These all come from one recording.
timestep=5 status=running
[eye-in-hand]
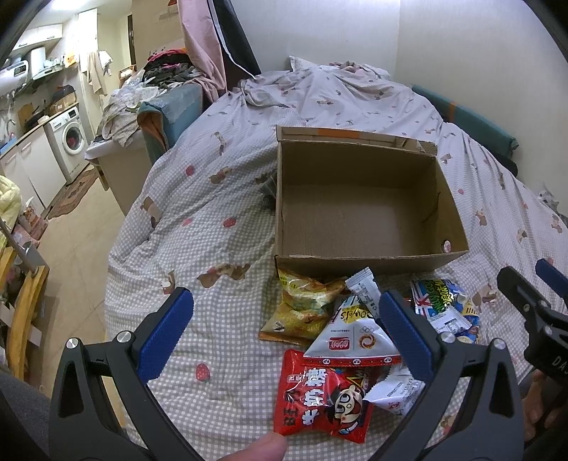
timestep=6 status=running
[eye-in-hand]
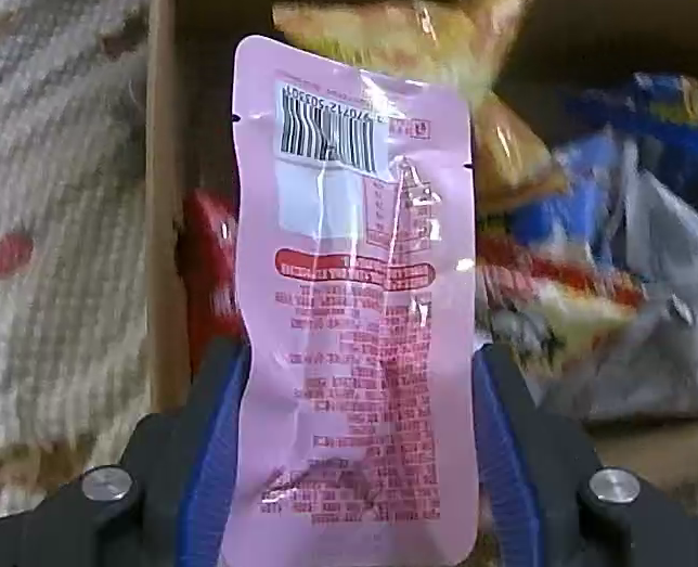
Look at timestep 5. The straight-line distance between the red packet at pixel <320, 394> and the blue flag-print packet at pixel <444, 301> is 220 mm.
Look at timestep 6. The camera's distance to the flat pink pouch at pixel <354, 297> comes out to 123 mm.
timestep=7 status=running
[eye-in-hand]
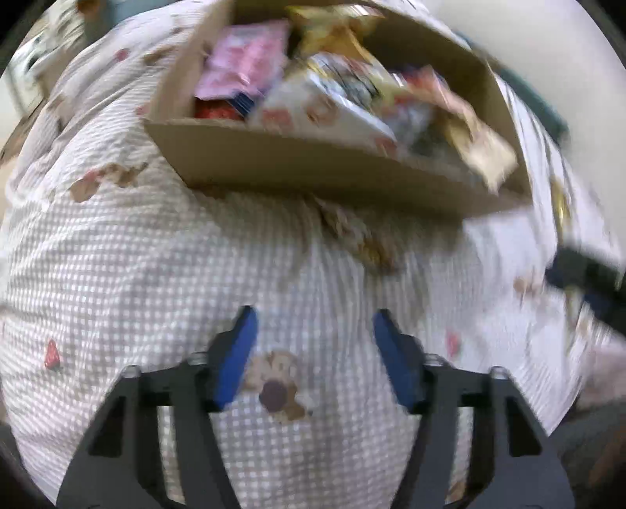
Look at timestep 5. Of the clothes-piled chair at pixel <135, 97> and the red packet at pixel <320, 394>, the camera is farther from the clothes-piled chair.
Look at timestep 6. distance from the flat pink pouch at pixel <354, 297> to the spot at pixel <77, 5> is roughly 314 mm
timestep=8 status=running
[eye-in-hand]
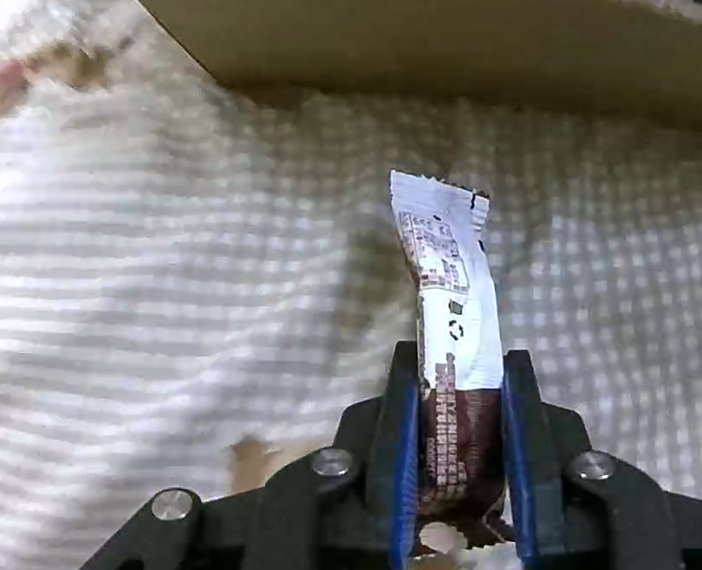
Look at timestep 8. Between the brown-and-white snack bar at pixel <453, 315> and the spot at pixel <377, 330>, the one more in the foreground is the brown-and-white snack bar at pixel <453, 315>.
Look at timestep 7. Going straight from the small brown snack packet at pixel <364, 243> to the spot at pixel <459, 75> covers 256 mm.
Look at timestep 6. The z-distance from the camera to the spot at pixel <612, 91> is 265 mm.
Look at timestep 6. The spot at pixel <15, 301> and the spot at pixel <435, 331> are 228 mm apart.
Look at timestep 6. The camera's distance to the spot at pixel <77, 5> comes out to 340 mm.
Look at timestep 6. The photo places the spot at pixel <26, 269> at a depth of 287 mm.
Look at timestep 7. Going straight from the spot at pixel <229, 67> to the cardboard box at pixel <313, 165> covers 114 mm.
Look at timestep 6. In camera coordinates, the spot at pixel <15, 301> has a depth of 279 mm.
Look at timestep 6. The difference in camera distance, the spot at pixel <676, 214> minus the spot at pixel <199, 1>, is 34 mm.
